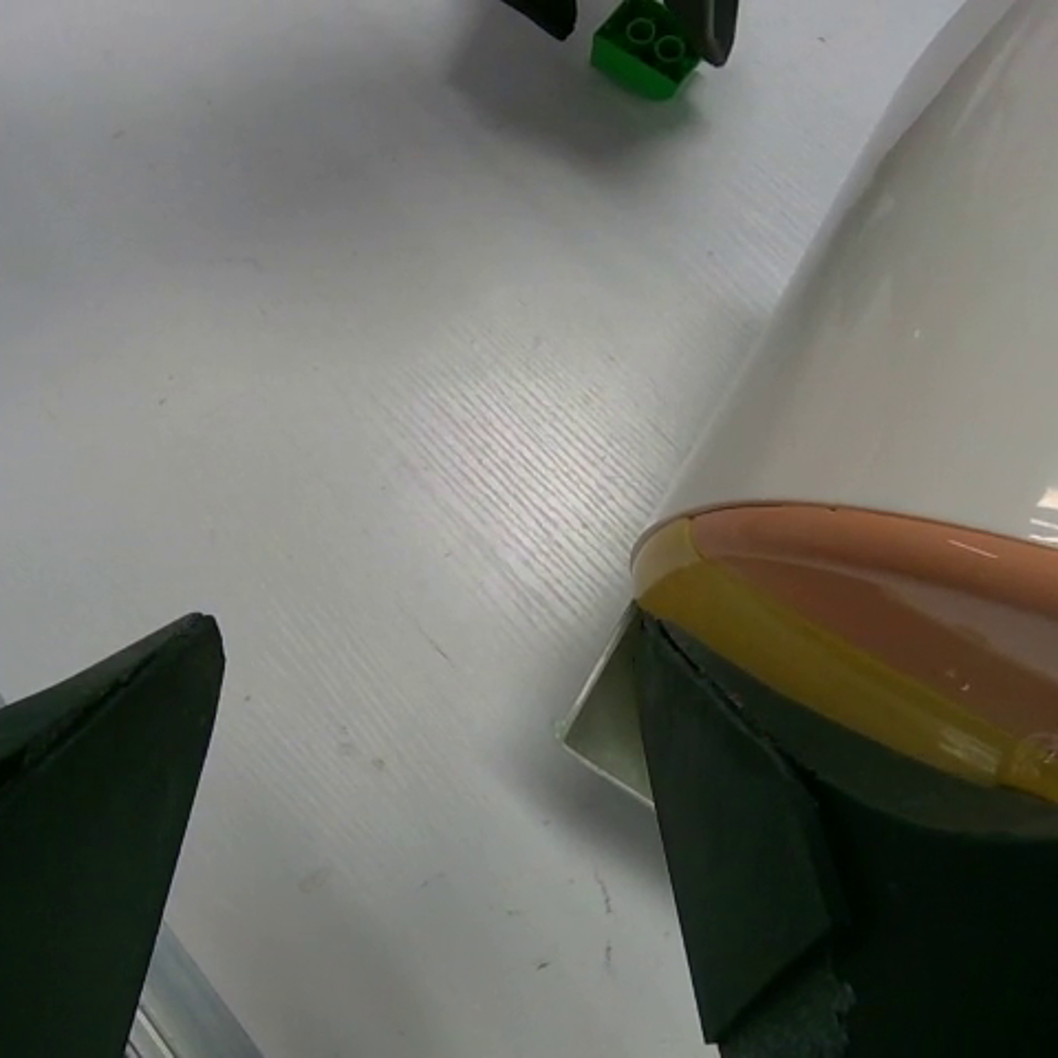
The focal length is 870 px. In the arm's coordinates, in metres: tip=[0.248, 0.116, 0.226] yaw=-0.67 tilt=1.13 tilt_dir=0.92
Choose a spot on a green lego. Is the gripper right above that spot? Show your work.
Green lego: at (642, 49)
Where the gripper would land: (475, 708)
Gap right in the image ≈ 0.078 m
Gap up in the image ≈ 0.295 m
Image right, in the arm's axes = (cos(yaw), sin(yaw)) = (cos(-0.67), sin(-0.67)) = (0.784, -0.621)
Image up, in the arm's axes = (-sin(yaw), cos(yaw)) = (0.621, 0.784)
Move = gap right · image right + gap up · image up = 0.078 · (0.784, -0.621) + 0.295 · (0.621, 0.784) = (0.244, 0.183) m
Goal = tip + move = (0.248, 0.116) + (0.244, 0.183) = (0.492, 0.299) m
Distance to move = √(0.244² + 0.183²) = 0.305 m
Lined up (within 0.02 m)? 0.305 ≥ 0.02, so no
